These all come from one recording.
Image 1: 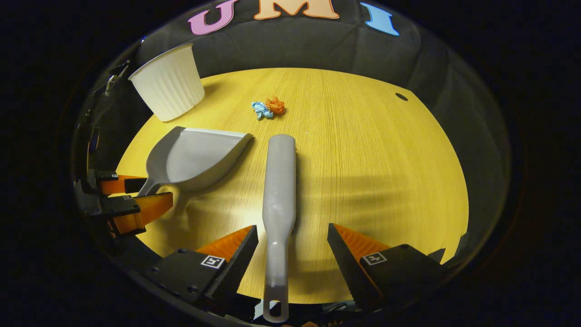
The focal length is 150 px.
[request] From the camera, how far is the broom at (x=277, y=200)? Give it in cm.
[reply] 14.4 centimetres.
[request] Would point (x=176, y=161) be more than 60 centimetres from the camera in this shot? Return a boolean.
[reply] False
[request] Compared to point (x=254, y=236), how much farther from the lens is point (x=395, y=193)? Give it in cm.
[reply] 5.9 centimetres.
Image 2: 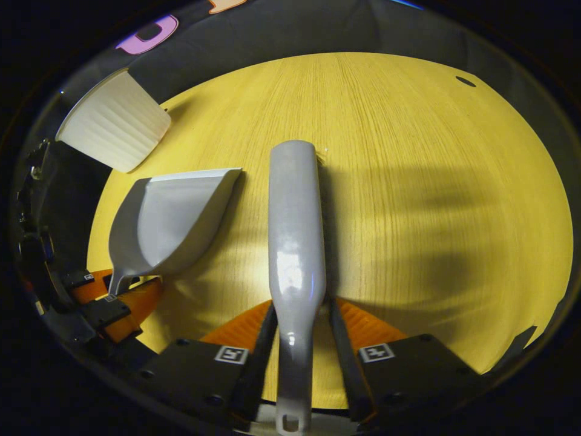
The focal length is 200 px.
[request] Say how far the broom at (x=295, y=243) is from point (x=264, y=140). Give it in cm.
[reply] 15.0 centimetres.
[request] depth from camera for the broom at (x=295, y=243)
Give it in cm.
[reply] 11.5 centimetres.
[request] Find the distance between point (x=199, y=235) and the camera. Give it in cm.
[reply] 16.2 centimetres.
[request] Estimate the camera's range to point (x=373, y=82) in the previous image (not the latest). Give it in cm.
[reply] 42.1 centimetres.
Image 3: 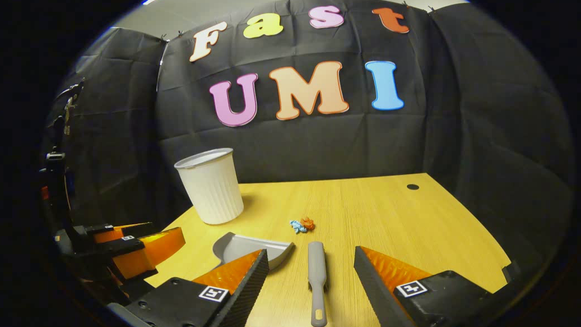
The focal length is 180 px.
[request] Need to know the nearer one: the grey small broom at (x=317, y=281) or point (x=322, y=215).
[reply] The grey small broom at (x=317, y=281).
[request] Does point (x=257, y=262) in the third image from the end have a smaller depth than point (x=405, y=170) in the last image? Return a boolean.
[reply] True
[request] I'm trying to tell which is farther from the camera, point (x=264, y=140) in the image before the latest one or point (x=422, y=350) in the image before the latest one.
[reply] Point (x=264, y=140) in the image before the latest one.
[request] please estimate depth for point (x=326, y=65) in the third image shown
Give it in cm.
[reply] 74.7 centimetres.
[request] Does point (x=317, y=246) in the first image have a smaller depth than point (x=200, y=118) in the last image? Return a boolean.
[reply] True
